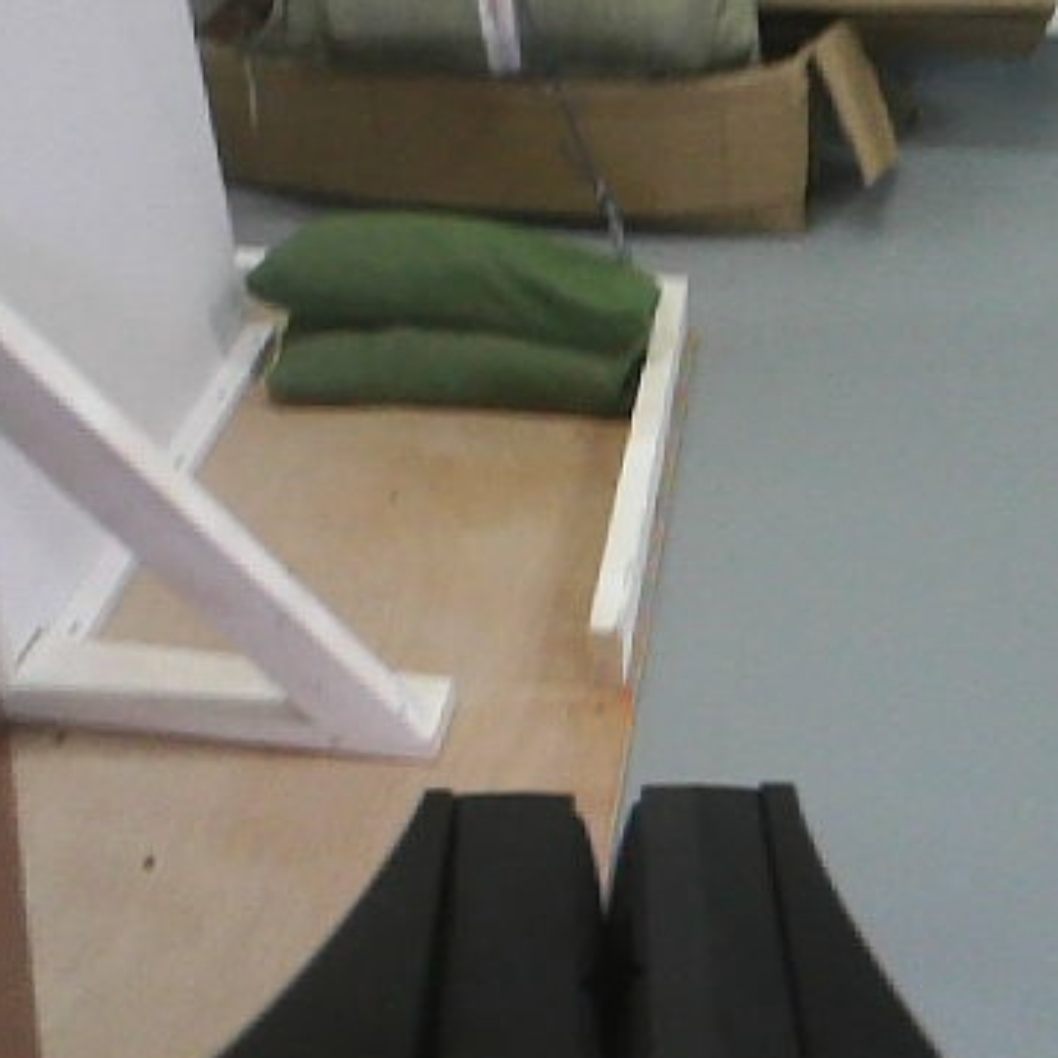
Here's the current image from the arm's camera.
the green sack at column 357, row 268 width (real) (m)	0.13
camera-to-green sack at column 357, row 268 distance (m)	1.66
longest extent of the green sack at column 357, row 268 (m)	0.45
